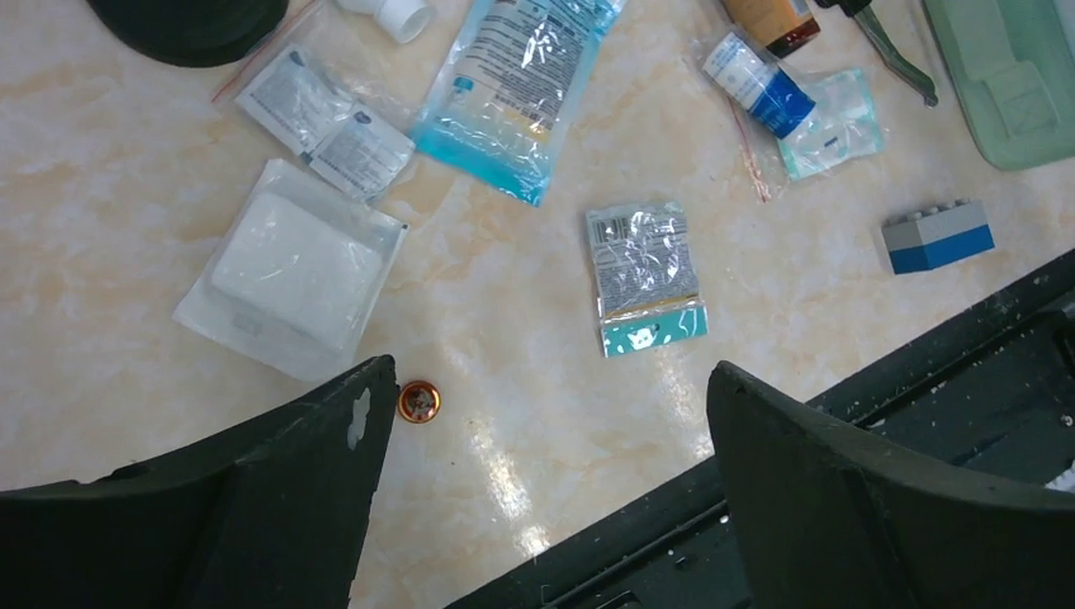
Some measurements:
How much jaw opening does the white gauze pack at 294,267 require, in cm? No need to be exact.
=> 9 cm
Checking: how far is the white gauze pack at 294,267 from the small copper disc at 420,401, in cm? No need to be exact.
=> 11 cm
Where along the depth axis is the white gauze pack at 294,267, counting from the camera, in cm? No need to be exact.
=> 32 cm
